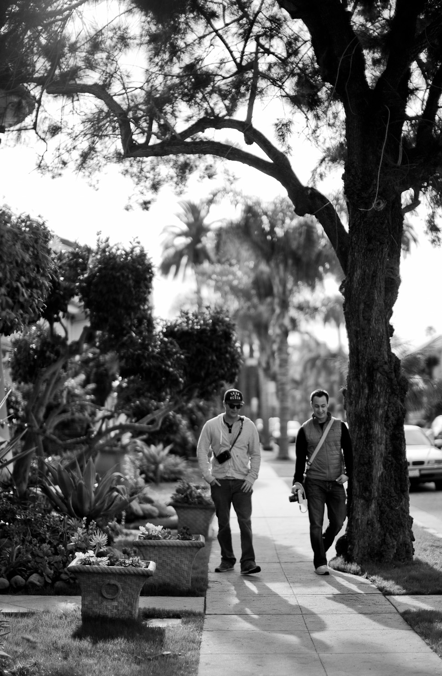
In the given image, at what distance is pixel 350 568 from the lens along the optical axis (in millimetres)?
8070

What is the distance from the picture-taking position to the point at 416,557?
866 cm

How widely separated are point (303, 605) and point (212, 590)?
1022 millimetres

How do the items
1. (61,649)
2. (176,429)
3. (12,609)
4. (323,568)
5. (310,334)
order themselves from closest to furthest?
1. (61,649)
2. (12,609)
3. (323,568)
4. (176,429)
5. (310,334)

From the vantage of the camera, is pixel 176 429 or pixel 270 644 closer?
pixel 270 644

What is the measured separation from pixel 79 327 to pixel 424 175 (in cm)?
1360

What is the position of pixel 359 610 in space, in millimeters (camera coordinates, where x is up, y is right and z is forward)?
(-2297, 1164, 6473)

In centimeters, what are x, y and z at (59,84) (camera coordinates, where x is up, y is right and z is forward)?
(289, -184, 876)

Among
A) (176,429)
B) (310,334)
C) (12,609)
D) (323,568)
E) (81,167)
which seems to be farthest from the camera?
(310,334)

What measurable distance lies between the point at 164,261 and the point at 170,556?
38.6 meters

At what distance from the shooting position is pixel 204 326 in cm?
1346

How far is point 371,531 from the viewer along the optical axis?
8.19 metres

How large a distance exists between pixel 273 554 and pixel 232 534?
2.11 meters

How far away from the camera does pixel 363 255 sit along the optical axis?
851 cm

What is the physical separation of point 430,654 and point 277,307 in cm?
2858

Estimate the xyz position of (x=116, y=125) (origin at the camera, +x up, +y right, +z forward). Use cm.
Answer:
(257, -126, 930)

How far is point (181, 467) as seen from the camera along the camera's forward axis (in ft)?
72.7

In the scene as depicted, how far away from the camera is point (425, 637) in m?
5.62

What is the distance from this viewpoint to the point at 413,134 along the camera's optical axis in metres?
9.38

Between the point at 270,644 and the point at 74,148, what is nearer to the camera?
the point at 270,644

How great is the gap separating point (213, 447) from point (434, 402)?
12.5 metres

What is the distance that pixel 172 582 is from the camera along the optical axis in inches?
287

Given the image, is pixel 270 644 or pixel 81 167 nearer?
pixel 270 644
